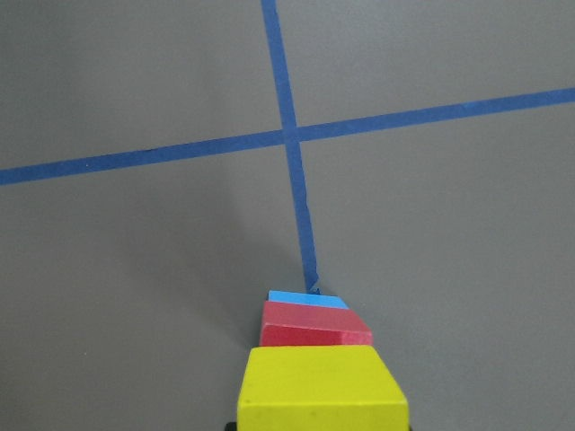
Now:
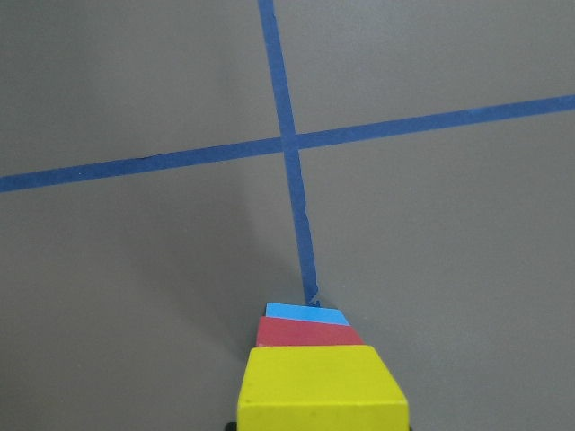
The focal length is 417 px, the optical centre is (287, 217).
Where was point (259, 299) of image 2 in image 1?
[261, 286]
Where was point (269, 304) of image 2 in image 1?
[270, 292]
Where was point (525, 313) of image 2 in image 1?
[517, 300]
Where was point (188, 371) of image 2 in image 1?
[192, 357]
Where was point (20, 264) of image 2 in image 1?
[28, 253]
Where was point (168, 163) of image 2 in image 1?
[173, 155]
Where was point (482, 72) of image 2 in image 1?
[475, 67]
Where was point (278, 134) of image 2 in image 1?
[280, 127]
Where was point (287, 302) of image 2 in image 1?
[288, 289]
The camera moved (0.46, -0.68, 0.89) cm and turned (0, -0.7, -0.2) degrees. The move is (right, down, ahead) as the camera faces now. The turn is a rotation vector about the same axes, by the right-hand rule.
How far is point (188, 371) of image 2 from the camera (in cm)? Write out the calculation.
Match in image 1: (192, 357)
Lens distortion: small
Without the rotation = (192, 357) rotated by (0, 0.7, 0.2) degrees = (197, 356)
Parallax in y = 356 - 371 = -15 px
Pixels from centre = 356 - 217 = 139 px
Depth = (focal length * move down - pixels from centre * move ahead) / parallax = (417 * (-0.68) - 139 * 0.89) / (-15) = (-283.56 - 123.71) / (-15) = -407.27 / (-15) = 27.2 cm
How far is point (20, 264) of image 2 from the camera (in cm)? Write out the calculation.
Match in image 1: (28, 253)
Lens distortion: small
Without the rotation = (28, 253) rotated by (0, 0.7, 0.2) degrees = (35, 252)
Parallax in x = 35 - 20 = 15 px
Pixels from centre = 35 - 287 = -252 px
Depth = (focal length * move right - pixels from centre * move ahead) / parallax = (417 * 0.46 - (-252) * 0.89) / 15 = (191.82 - (-224.28)) / 15 = 416.1 / 15 = 27.7 cm
